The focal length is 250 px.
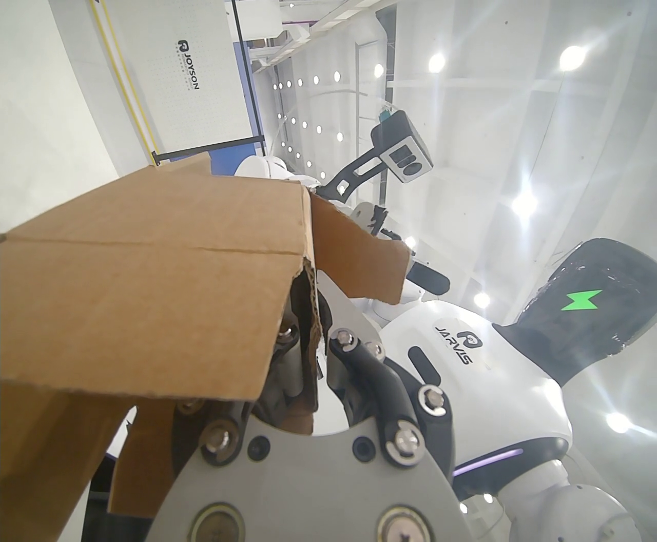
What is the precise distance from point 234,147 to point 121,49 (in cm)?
125.2

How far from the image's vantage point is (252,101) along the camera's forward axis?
2469mm

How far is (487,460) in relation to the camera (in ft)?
0.94

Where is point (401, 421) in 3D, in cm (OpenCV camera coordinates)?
(2.2, 3.7, 6.0)

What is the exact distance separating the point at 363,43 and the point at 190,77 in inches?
155.67

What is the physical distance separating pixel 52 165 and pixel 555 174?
4.86 meters

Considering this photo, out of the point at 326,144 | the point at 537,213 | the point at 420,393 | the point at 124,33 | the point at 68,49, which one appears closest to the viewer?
the point at 420,393

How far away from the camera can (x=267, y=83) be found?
19.523 ft

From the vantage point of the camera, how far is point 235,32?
2.17 m

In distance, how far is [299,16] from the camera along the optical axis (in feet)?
13.21

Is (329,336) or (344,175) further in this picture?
(344,175)

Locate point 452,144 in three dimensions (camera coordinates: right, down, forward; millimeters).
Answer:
(2362, -2234, 4067)

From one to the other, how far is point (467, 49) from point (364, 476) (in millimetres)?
5138

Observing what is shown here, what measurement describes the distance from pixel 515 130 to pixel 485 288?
2592mm

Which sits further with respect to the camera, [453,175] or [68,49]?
[453,175]

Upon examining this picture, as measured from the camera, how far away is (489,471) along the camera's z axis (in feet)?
0.96

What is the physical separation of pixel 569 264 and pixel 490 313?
4811mm

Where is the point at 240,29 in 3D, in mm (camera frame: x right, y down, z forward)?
(-678, -2271, 2119)

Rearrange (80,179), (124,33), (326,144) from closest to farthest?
(80,179) < (124,33) < (326,144)

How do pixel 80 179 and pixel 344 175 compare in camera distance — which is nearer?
pixel 344 175

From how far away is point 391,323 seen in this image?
0.46 m

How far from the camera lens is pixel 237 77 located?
2.28 metres

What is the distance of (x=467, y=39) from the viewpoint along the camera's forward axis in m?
3.23
